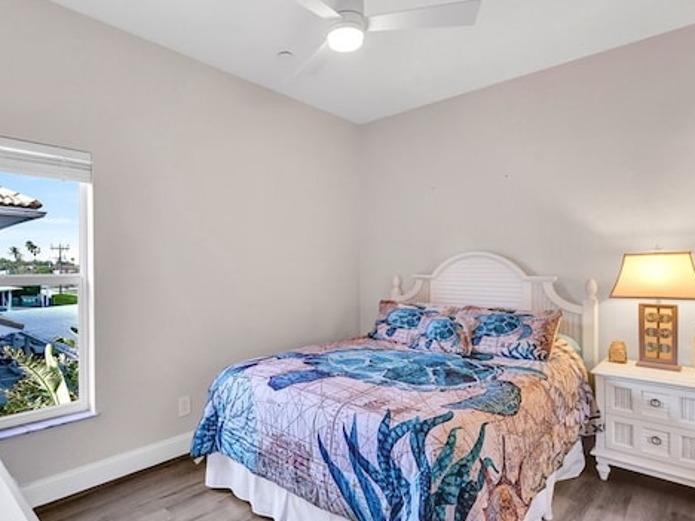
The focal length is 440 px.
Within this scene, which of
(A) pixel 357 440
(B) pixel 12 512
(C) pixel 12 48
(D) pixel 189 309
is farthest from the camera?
(D) pixel 189 309

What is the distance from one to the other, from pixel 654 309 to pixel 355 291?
7.70ft

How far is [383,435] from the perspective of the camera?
1675 millimetres

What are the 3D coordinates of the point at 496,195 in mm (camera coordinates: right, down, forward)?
(1143, -503, 3589)

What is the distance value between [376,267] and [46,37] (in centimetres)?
303

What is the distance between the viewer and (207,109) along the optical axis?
3052 millimetres

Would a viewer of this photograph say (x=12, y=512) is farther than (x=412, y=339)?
No

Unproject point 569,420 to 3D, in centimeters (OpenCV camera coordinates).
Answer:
(119, 87, 248)

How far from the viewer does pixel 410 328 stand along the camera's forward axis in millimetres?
3190

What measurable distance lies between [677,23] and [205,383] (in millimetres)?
3689

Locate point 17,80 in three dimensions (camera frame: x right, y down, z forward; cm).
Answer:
(-170, -92, 216)

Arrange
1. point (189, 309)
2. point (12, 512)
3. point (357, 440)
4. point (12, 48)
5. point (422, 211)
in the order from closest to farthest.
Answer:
point (12, 512), point (357, 440), point (12, 48), point (189, 309), point (422, 211)

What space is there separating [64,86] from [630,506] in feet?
12.4

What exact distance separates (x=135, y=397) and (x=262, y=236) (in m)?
1.47

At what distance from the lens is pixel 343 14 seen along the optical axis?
2108 millimetres

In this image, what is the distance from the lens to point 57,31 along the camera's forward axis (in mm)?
2318

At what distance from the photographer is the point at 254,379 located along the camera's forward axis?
2258 mm

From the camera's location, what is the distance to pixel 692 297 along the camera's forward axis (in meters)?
2.53

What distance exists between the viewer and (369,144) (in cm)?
439

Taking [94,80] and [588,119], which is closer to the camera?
[94,80]

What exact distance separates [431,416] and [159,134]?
7.65 ft

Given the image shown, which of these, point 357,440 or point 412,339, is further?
point 412,339

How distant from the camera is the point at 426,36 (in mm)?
2827
